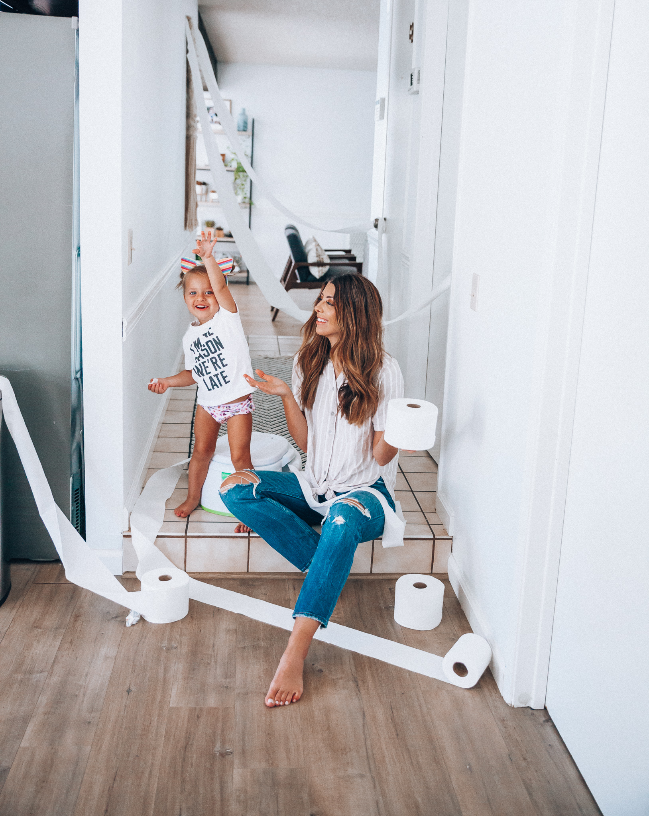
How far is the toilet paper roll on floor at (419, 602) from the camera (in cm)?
211.1
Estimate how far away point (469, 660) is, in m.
1.895
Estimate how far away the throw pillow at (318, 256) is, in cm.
660.2
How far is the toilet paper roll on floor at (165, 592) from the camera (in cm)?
210.4
